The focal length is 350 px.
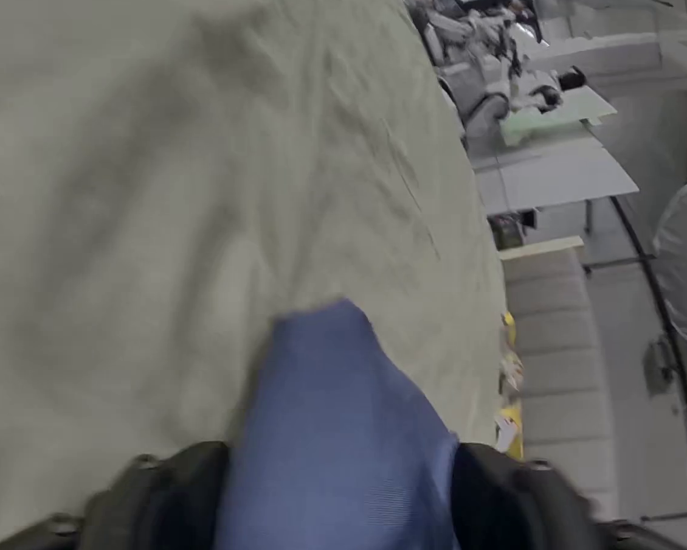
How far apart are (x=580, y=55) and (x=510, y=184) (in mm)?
3736

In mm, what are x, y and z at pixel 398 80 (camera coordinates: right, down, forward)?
(73, -264, 418)

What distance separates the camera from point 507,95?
241.5cm

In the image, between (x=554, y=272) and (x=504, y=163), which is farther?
(x=504, y=163)

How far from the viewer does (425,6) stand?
3047mm

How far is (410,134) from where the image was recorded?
416 mm

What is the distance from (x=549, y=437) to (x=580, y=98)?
14.326ft

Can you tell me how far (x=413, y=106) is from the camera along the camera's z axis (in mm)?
464

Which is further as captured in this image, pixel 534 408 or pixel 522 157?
pixel 522 157

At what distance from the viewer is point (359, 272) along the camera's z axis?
0.226m

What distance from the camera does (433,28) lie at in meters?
3.122

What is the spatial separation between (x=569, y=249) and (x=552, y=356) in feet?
1.662

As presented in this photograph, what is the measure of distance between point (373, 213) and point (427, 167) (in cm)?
24.8

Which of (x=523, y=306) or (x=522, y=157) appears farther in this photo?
(x=522, y=157)

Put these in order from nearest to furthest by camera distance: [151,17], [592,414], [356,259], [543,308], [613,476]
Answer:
1. [151,17]
2. [356,259]
3. [613,476]
4. [592,414]
5. [543,308]

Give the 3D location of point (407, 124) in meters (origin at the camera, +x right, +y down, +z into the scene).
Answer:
(0.081, -0.192, 0.411)

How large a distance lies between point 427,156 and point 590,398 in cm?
95.2

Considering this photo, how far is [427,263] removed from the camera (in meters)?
0.375

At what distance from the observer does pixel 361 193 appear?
24.9 cm

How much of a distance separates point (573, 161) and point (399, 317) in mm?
3689

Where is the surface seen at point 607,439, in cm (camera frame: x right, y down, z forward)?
(80.2, 48.6, 76.6)

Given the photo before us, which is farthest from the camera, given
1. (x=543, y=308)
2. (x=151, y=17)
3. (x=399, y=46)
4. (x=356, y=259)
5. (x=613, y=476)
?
(x=543, y=308)

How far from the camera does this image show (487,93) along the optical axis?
256.2 centimetres
